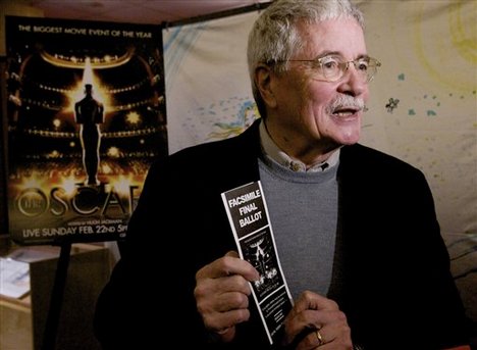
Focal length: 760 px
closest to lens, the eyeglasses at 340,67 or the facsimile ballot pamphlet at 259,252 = The facsimile ballot pamphlet.
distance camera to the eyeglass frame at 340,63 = 42.9 inches.
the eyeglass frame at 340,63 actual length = 6.5 inches.
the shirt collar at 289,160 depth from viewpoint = 45.1 inches.
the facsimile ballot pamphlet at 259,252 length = 7.6 inches.
